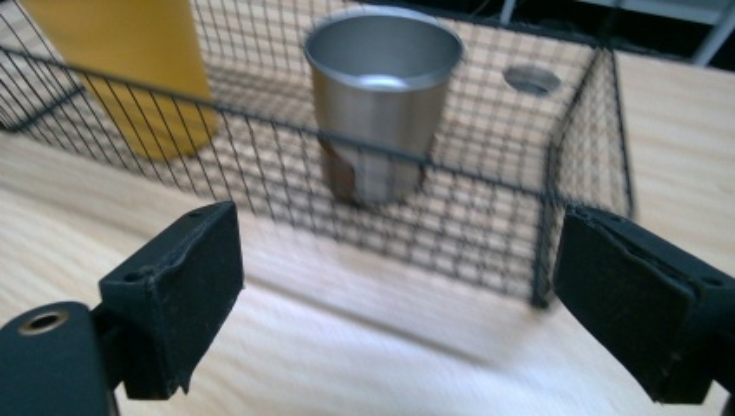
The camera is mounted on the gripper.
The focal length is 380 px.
In three-dimensional space, how far apart are the spot at x=65, y=288 and the spot at x=110, y=101? Answer in cm. 10.4 cm
What's the depth of the spot at x=203, y=335 in this frame? Answer in cm. 7.3 cm
which one is more distant the spot at x=682, y=361 or the spot at x=189, y=139 the spot at x=189, y=139
